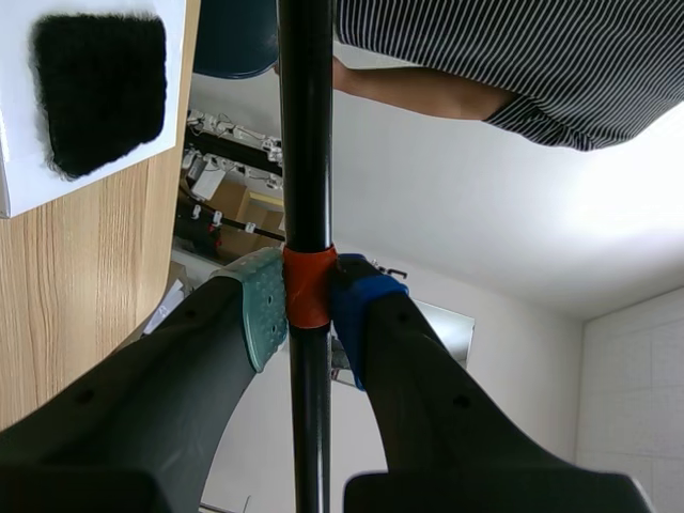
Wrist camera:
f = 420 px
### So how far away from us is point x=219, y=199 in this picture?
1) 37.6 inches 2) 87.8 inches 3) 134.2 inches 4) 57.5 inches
2

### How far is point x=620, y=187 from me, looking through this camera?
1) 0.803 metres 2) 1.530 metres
2

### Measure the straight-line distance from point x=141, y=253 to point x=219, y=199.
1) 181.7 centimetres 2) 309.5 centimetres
1

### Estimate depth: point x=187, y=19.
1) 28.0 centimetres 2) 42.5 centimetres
2

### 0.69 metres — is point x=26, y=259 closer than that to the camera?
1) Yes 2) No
1

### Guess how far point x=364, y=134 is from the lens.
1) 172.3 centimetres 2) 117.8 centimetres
1

